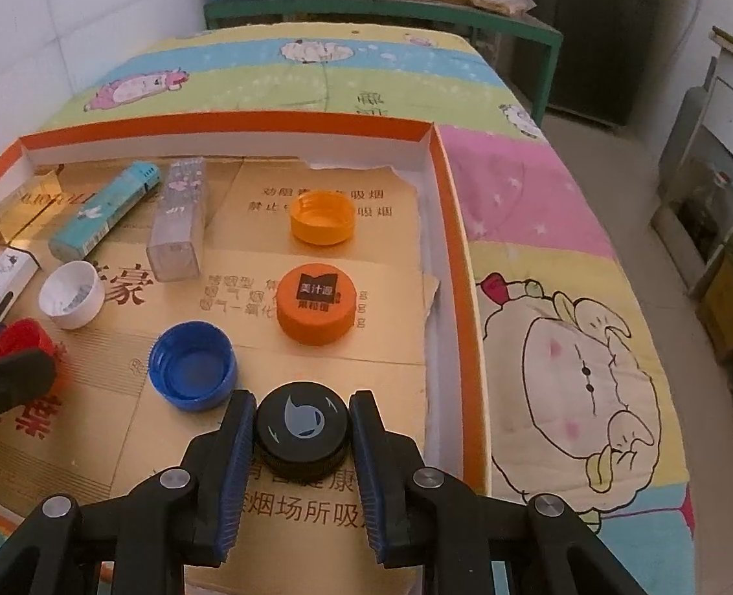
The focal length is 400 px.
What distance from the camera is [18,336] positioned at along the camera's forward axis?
11.7 centimetres

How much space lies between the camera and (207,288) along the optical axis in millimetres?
156

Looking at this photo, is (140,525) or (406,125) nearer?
(140,525)

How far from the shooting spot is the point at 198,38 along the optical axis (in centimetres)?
47.0

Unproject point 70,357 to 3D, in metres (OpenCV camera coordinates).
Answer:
(-0.119, 0.025, 0.129)

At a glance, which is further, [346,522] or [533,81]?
[533,81]

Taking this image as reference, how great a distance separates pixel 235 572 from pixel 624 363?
178 millimetres

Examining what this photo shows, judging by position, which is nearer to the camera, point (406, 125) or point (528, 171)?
point (406, 125)

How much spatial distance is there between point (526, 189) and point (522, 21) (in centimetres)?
77.0

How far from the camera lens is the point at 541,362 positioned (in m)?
0.15

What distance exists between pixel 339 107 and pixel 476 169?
0.398 feet

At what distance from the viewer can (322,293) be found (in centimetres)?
14.4

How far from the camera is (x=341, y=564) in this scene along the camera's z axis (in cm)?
10.0

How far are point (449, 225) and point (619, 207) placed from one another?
4.620ft

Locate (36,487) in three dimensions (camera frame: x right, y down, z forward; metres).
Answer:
(-0.115, 0.071, 0.095)

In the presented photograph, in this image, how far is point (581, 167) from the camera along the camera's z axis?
136.5 cm

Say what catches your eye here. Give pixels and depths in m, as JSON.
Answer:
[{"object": "blue cap", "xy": [191, 366], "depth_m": 0.128}, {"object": "cartoon-print cloth", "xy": [539, 217], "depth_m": 0.219}, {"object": "black cap", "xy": [302, 425], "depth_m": 0.112}, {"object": "white cap", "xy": [72, 294], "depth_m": 0.141}]

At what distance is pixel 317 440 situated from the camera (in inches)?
4.32
